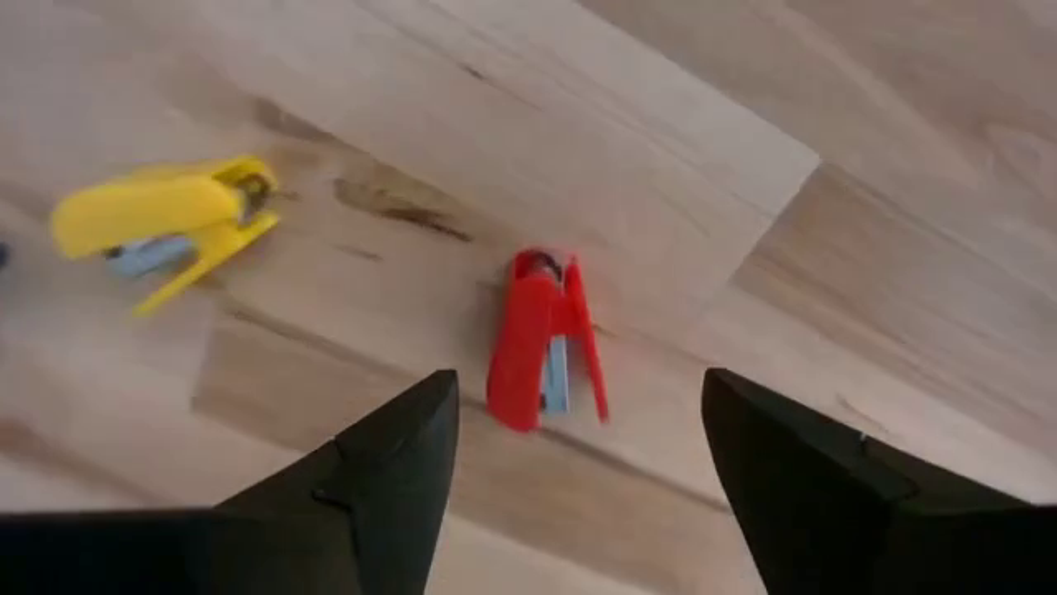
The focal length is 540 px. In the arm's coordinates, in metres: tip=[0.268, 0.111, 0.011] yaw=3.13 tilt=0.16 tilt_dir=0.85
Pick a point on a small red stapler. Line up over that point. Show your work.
Small red stapler: pixel (545, 337)
Going straight down, the gripper lands at: (592, 338)
Offset right in the picture ≈ -0.010 m
Offset up in the picture ≈ 0.004 m
Picture right, in the arm's axes = (cos(yaw), sin(yaw)) = (cos(3.13), sin(3.13)) = (-1.000, 0.012)
Picture up, in the arm's axes = (-sin(yaw), cos(yaw)) = (-0.012, -1.000)
Move = offset right × picture right + offset up × picture up = -0.010 × (-1.000, 0.012) + 0.004 × (-0.012, -1.000) = (0.010, -0.004) m
Target = tip + move = (0.268, 0.111) + (0.010, -0.004) = (0.278, 0.107) m
Length of the move = √(0.010² + (-0.004)²) = 0.011 m
Lined up already (within 0.02 m)? 0.011 < 0.02, so yes
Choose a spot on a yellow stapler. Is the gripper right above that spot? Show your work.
Yellow stapler: pixel (157, 223)
Going straight down, the gripper lands at: (592, 338)
Offset right in the picture ≈ -0.090 m
Offset up in the picture ≈ 0.030 m
Picture right, in the arm's axes = (cos(yaw), sin(yaw)) = (cos(3.13), sin(3.13)) = (-1.000, 0.012)
Picture up, in the arm's axes = (-sin(yaw), cos(yaw)) = (-0.012, -1.000)
Move = offset right × picture right + offset up × picture up = -0.090 × (-1.000, 0.012) + 0.030 × (-0.012, -1.000) = (0.090, -0.031) m
Target = tip + move = (0.268, 0.111) + (0.090, -0.031) = (0.358, 0.080) m
Length of the move = √(0.090² + (-0.031)²) = 0.095 m
Lined up (within 0.02 m)? 0.095 ≥ 0.02, so no
